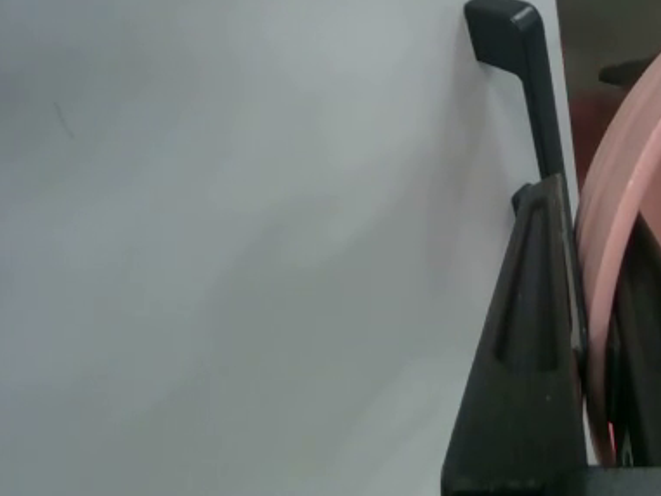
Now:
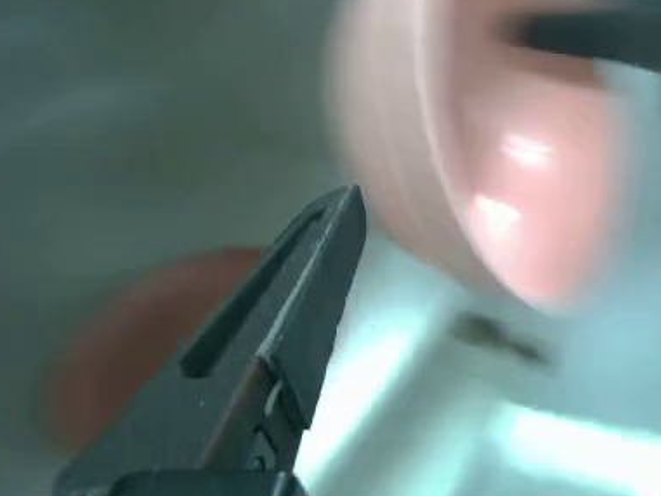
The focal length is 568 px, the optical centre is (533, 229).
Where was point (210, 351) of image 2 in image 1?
on the gripper
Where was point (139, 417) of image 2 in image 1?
on the gripper
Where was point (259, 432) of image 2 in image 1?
on the gripper
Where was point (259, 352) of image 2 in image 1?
on the gripper
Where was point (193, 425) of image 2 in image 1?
on the gripper
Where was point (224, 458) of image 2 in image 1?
on the gripper
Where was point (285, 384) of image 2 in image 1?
on the gripper
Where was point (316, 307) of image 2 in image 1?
on the gripper
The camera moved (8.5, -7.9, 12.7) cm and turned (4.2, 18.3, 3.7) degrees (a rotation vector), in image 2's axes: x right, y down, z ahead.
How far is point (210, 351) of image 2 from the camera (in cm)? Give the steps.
Match in image 1: it moves with the camera, so can't triangulate
Estimated depth ~ 8.1 cm
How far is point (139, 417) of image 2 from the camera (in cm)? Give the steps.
Match in image 1: it moves with the camera, so can't triangulate
Estimated depth ~ 7.0 cm
